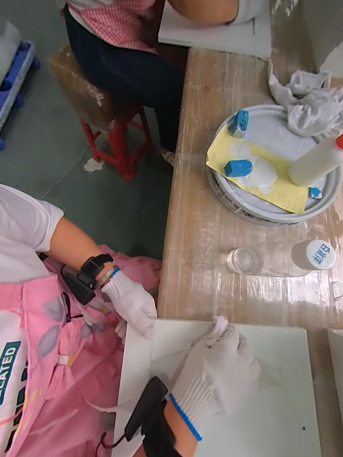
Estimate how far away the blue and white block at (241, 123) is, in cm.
38.2
